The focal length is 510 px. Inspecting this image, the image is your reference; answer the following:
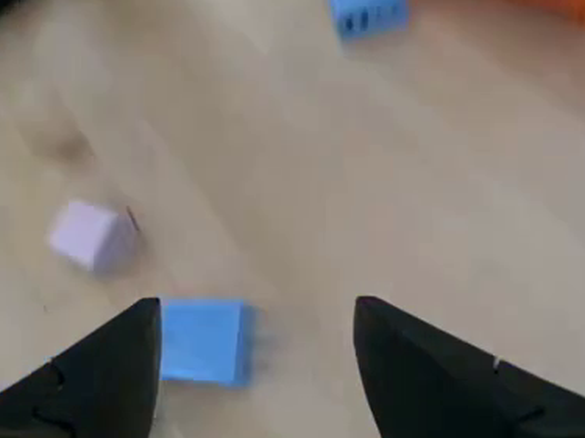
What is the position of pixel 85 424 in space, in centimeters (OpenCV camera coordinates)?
(-2.5, 2.5, 5.8)

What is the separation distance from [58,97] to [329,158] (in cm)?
24.1

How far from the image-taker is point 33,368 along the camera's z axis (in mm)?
322

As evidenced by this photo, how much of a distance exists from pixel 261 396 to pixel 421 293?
0.105 m

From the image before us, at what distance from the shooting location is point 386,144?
0.322 meters

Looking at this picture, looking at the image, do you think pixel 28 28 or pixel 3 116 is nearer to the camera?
pixel 3 116

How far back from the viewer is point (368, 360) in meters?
0.100

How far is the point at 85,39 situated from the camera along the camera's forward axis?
16.56 inches

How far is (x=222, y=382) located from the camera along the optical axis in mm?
266

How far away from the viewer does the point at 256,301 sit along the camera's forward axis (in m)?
0.304

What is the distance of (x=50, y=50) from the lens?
427 millimetres

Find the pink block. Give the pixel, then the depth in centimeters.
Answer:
(91, 234), 31.7 centimeters

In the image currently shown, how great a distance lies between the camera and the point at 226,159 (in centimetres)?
34.4

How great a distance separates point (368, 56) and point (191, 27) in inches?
5.69

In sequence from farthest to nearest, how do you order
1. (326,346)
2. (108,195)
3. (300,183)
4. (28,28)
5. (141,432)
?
(28,28) → (108,195) → (300,183) → (326,346) → (141,432)

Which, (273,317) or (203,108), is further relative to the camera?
(203,108)

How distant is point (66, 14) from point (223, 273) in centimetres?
29.9

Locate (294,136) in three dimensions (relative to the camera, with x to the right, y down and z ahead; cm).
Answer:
(0.0, -5.4, 33.9)

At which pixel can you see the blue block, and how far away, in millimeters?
(203, 342), 275 millimeters
